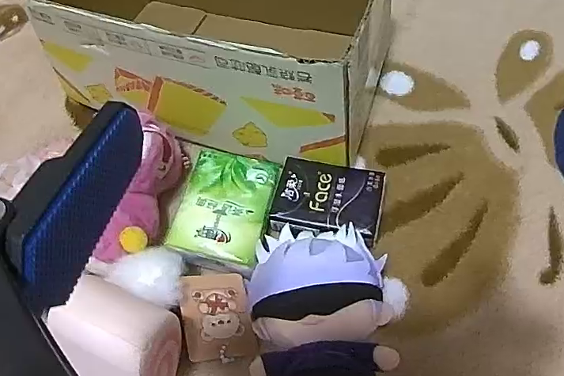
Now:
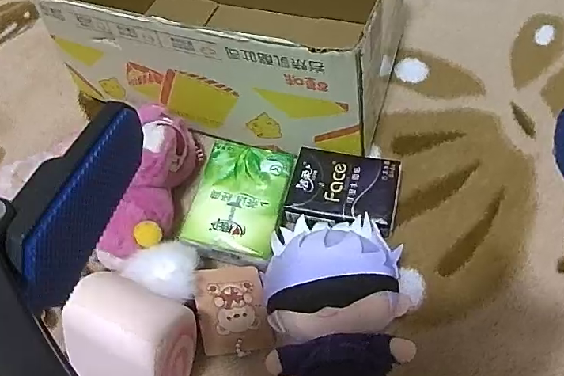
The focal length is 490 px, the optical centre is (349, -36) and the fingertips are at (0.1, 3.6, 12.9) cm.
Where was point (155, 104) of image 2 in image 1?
[143, 111]
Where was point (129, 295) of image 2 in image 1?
[115, 300]
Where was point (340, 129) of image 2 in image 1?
[326, 139]
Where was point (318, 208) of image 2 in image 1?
[303, 217]
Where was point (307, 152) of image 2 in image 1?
[292, 162]
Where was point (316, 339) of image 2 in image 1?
[299, 346]
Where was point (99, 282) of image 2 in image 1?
[85, 287]
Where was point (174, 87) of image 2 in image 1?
[162, 94]
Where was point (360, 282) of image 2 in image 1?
[344, 291]
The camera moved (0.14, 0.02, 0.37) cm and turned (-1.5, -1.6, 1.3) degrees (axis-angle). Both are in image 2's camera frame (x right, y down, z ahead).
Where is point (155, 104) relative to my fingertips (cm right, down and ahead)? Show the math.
In image 1: (143, 111)
Lens distortion: too large to triangulate
Depth by eye ≈ 32.0 cm
Right of the camera ≈ -13.9 cm
Down from the camera ≈ 10.0 cm
From the fingertips = (right, down, depth) − fingertips = (-13.9, 10.0, 32.0) − (0.1, 3.6, 12.9) = (-14.0, 6.4, 19.1) cm
Between the fingers? no
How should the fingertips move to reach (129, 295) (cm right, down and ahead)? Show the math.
In image 1: (115, 300)
Lens distortion: too large to triangulate
Depth by eye ≈ 16.7 cm
Right of the camera ≈ -10.0 cm
Down from the camera ≈ 15.0 cm
From the fingertips = (right, down, depth) − fingertips = (-10.0, 15.0, 16.7) − (0.1, 3.6, 12.9) = (-10.1, 11.4, 3.8) cm
Between the fingers? no
